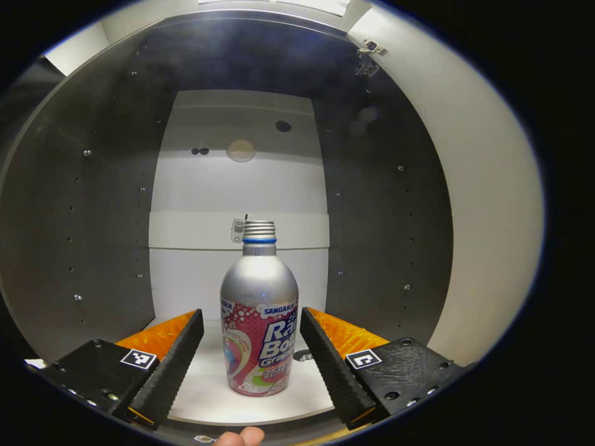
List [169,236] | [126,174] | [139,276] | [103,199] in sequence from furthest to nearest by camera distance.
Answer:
[169,236], [139,276], [126,174], [103,199]

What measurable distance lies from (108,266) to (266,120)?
17.12 inches

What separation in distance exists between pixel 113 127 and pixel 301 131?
0.378 m

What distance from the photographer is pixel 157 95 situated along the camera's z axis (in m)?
0.222

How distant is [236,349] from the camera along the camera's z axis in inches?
4.52

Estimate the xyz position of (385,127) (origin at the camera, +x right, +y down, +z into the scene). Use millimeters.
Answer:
(125, -141, 220)

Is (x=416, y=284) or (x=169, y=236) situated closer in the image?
(x=416, y=284)

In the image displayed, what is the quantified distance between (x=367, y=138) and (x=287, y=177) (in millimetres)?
179

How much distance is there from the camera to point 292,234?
36.2 cm

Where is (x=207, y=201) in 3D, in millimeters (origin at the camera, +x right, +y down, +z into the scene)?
(-157, -44, 320)

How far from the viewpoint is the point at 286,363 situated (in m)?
0.126

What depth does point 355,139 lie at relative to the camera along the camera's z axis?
29.3cm

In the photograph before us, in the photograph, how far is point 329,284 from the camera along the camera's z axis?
14.69 inches

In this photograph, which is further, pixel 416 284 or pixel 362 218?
pixel 362 218

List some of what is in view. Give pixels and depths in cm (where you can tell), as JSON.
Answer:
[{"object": "white shelf", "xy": [209, 396]}, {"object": "open cabinet", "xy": [73, 204]}, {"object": "bottle", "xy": [259, 316], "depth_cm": 11.4}]

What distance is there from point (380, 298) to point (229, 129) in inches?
17.33

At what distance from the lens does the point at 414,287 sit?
0.182 meters

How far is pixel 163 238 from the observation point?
28.4 centimetres
